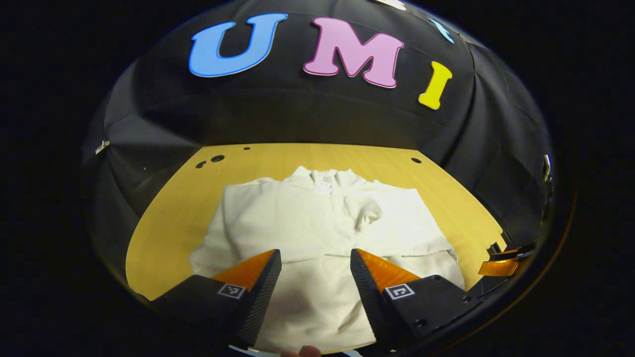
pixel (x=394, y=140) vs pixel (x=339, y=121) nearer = Pixel (x=339, y=121).
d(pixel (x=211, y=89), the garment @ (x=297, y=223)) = 55.4 cm.
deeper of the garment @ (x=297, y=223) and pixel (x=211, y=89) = Pixel (x=211, y=89).
